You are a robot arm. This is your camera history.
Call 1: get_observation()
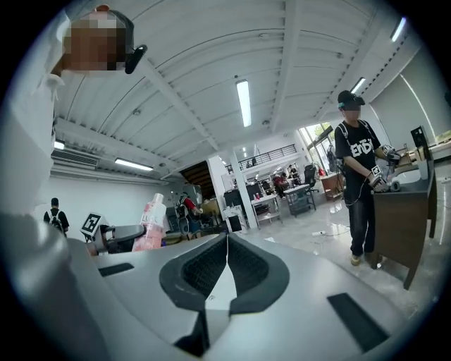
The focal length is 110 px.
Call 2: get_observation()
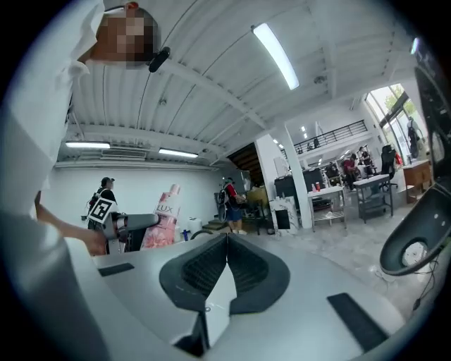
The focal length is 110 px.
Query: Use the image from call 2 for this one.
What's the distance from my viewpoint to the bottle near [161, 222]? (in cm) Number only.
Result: 21
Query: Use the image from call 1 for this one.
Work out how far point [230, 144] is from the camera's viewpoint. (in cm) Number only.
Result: 344
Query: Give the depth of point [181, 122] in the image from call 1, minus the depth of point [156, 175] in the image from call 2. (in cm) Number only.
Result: -135
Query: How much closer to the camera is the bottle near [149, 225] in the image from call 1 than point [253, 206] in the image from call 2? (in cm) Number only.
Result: 243
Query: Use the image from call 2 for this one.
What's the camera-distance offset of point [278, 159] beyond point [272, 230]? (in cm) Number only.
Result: 142
